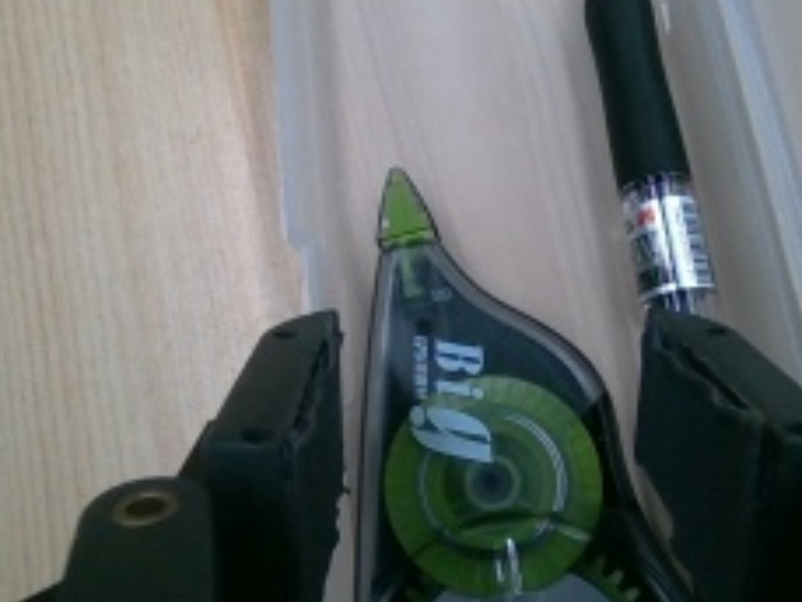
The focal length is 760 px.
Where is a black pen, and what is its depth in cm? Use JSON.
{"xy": [653, 166], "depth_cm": 12.3}
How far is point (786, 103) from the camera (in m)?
0.13
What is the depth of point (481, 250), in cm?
13.2
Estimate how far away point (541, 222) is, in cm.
13.2
